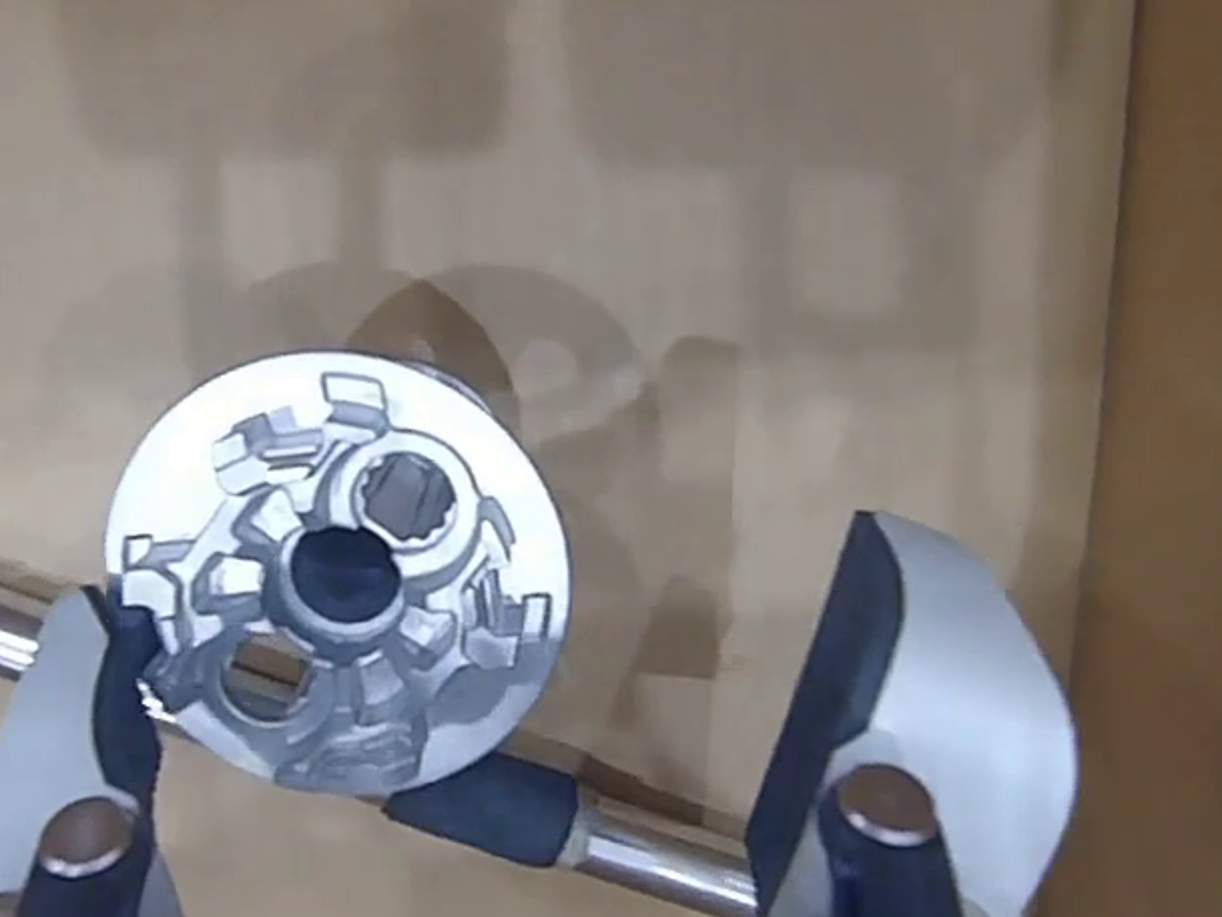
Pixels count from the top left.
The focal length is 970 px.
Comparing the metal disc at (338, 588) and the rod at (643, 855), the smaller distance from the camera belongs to the metal disc.
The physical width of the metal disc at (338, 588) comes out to 2 inches.
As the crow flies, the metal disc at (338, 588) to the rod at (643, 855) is 4 inches.
